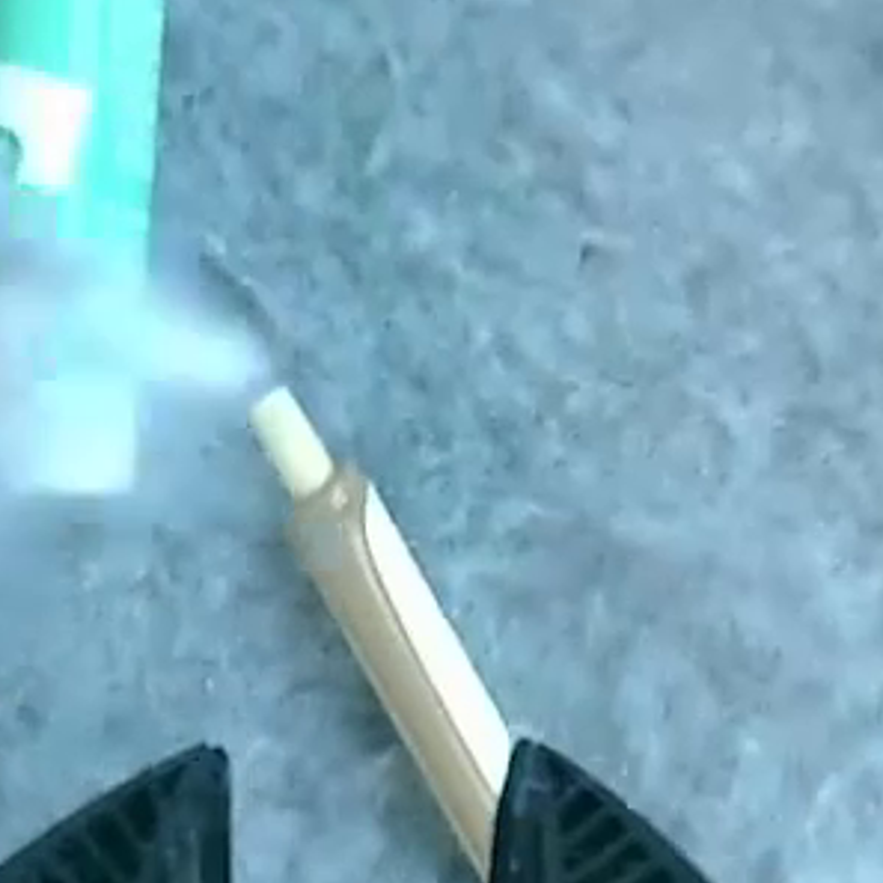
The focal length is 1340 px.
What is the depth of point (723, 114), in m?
0.159
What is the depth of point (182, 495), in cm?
15.6
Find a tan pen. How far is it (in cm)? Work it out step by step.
Location: (343, 536)
Endpoints: (354, 649), (434, 604)
Size in pixels = √((434 − 354)² + (649 − 604)²) = 92 px
True size ≈ 1.1 cm
Distance from the camera = focal length × true size / size in pixels = 1340 × 1.1 / 92 = 16.0 cm
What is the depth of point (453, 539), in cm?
15.9
